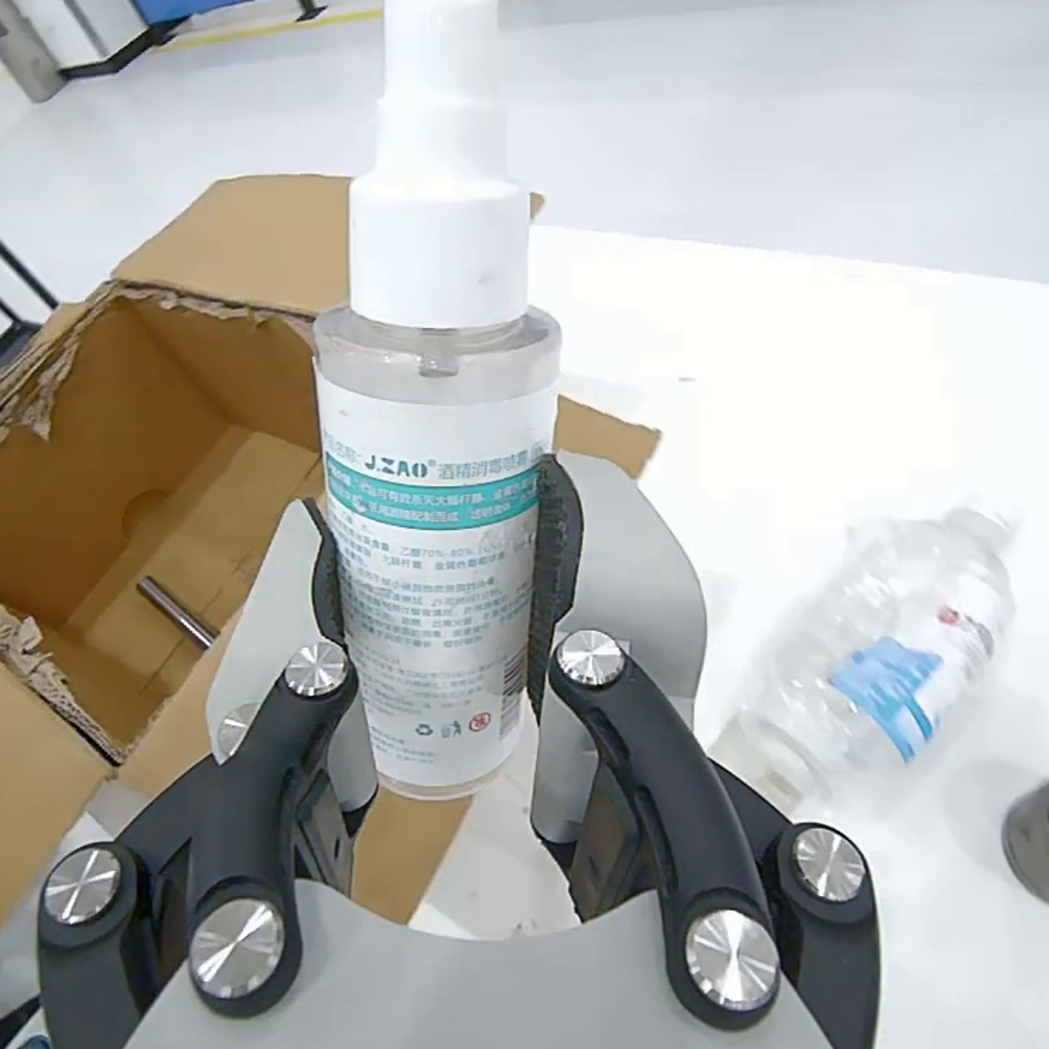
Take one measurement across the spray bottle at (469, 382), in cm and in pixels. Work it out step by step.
Real size ≈ 3.6 cm
Endpoints: (317, 382), (556, 382)
Apparent size = 556 - 317 = 239 px
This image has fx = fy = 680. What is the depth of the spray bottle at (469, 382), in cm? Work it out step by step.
Distance from the camera = focal length · real size / apparent size = 680 · 3.6 / 239 = 10.2 cm
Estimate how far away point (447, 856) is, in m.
0.35
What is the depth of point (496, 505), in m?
0.11
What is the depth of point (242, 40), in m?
3.52
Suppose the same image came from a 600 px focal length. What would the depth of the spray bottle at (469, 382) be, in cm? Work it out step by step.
Distance from the camera = focal length · real size / apparent size = 600 · 3.6 / 239 = 9.0 cm
